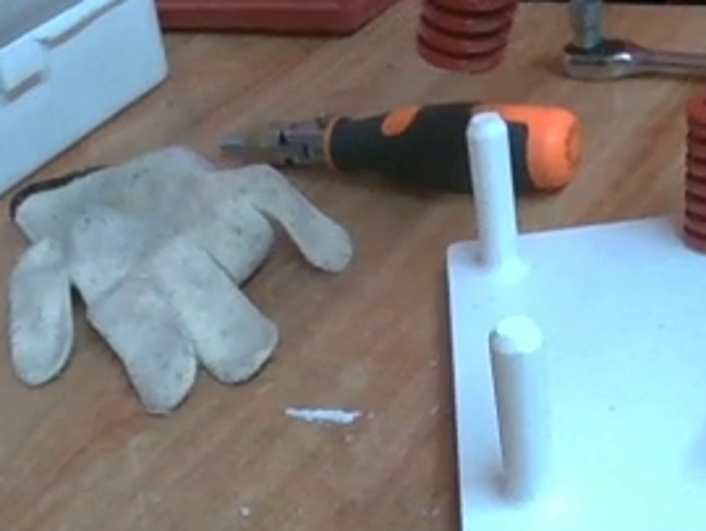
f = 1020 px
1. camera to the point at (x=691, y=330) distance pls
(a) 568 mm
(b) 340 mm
b
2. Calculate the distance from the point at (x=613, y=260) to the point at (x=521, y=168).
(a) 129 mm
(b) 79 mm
b
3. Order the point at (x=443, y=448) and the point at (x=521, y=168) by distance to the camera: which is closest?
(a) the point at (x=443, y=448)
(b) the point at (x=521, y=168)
a
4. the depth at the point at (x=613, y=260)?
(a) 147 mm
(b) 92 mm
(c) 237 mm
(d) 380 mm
d
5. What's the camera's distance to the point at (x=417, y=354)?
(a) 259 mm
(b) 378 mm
b
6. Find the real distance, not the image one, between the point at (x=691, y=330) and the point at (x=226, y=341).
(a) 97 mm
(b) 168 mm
b
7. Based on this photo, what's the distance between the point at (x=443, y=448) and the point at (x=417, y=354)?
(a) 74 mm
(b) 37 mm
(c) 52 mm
c
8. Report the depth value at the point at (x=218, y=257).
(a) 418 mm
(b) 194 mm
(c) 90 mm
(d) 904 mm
a
